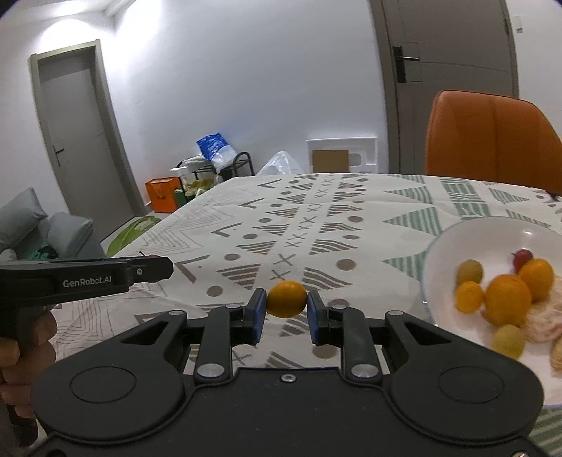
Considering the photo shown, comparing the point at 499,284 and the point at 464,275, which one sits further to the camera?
the point at 464,275

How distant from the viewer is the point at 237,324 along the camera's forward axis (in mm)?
93

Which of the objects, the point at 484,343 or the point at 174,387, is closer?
the point at 174,387

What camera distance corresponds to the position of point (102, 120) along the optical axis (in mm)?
1990

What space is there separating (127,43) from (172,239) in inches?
105.83

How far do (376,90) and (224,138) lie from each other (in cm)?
117.8

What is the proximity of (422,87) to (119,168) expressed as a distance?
274.7cm

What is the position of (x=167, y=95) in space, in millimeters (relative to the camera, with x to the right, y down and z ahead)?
(-1054, -1187, 1889)

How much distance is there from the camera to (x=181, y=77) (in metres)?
1.749

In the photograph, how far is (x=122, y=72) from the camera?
1.908 m

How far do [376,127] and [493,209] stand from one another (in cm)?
134.9

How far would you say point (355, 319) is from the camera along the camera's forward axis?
3.42 inches

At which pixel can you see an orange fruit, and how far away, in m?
[286, 299], 0.134 m

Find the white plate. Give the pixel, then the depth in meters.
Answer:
(442, 246), 0.200 meters

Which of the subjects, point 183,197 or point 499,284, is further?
point 183,197

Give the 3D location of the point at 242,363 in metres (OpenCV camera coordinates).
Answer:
(-0.035, 0.100, 0.179)

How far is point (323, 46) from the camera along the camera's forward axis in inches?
51.06

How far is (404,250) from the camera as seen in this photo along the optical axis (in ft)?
0.827

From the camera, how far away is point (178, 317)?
83 millimetres
